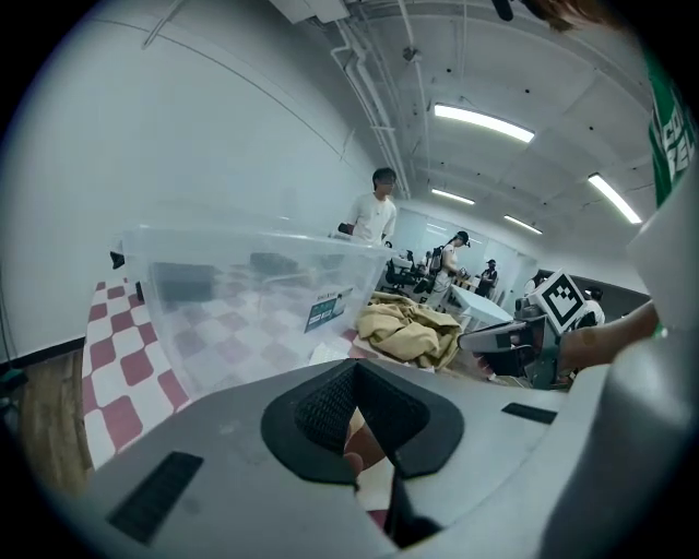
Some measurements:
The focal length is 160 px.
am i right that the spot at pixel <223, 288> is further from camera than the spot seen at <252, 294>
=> no
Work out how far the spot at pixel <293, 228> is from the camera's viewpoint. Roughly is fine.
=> about 0.6 metres
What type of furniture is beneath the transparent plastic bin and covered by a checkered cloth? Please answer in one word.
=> Table
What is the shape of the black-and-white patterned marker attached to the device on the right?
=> Square
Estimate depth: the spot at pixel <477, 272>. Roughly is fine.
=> about 4.4 metres
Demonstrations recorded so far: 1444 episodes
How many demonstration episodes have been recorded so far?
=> A total of 1444 episodes have been recorded so far.
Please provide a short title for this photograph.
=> Gripper View of a Busy Workroom
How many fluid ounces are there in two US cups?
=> 16 fluid ounces
